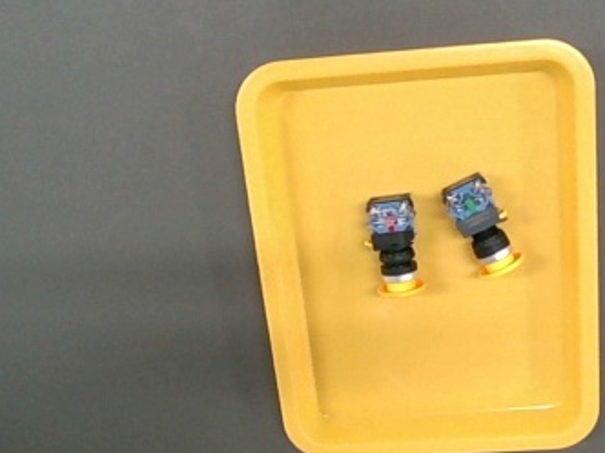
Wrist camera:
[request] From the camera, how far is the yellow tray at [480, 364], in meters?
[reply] The yellow tray at [480, 364] sits about 0.608 meters away.
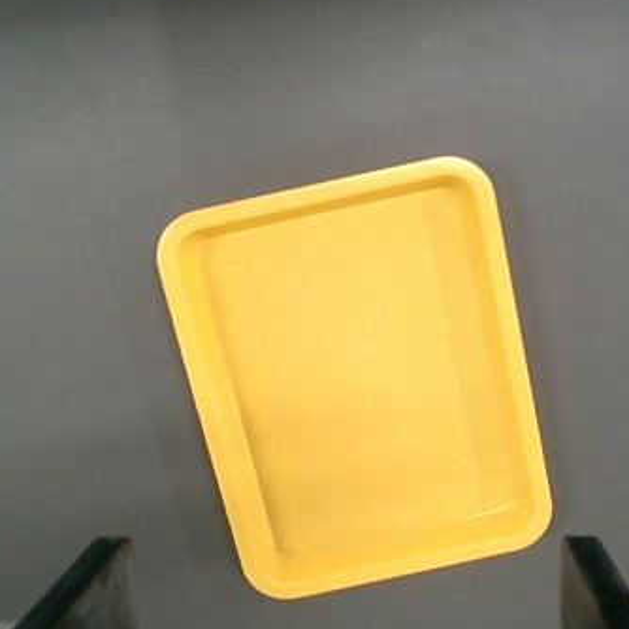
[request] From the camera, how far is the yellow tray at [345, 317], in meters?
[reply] The yellow tray at [345, 317] sits about 0.604 meters away.
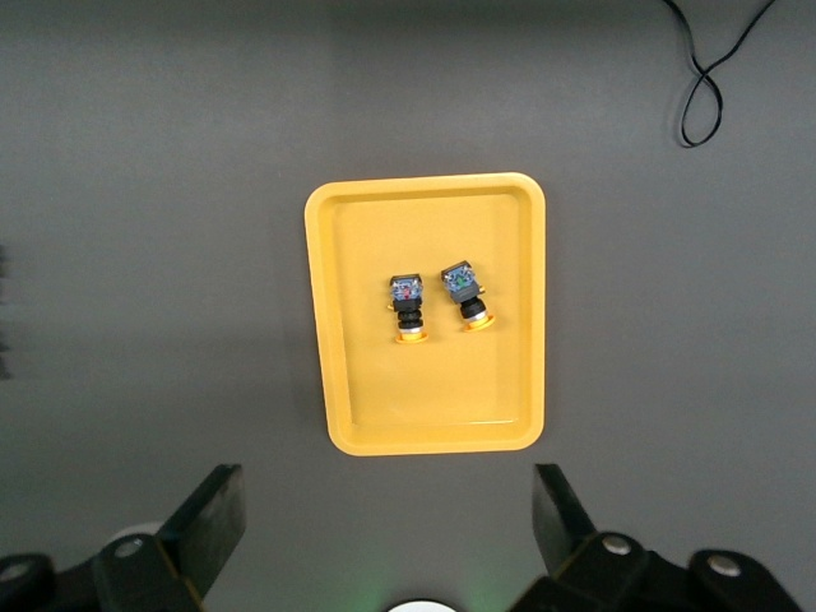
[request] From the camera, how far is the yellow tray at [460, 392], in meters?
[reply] The yellow tray at [460, 392] sits about 0.626 meters away.
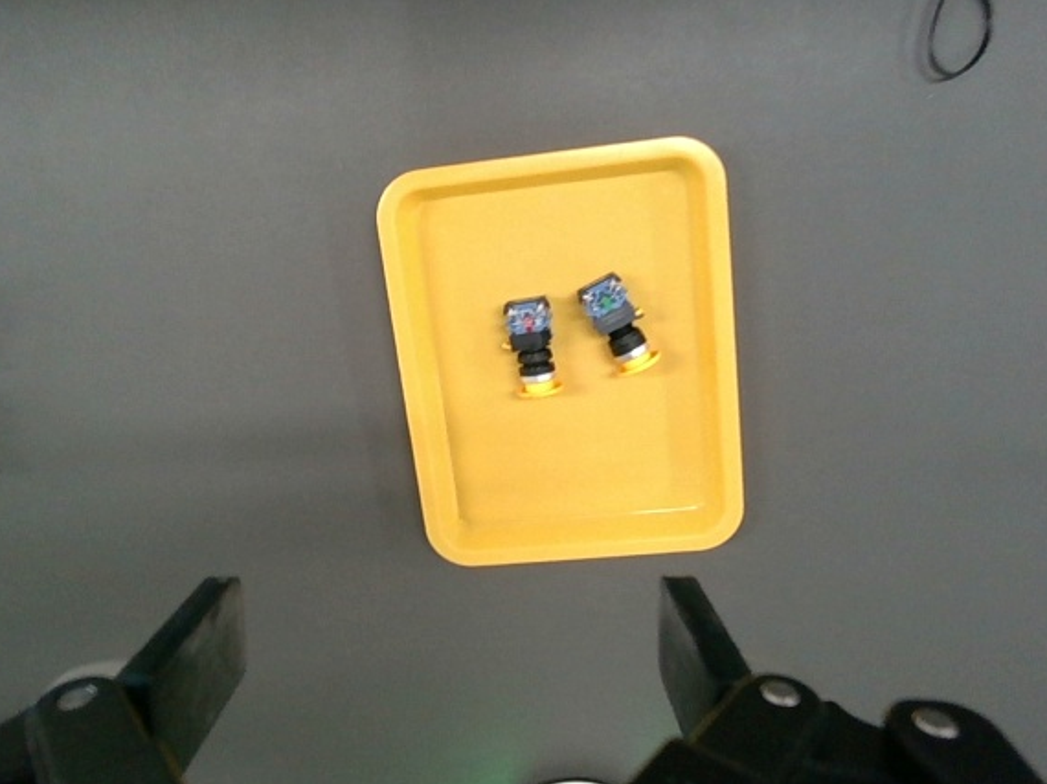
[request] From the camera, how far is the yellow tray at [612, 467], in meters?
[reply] The yellow tray at [612, 467] sits about 0.613 meters away.
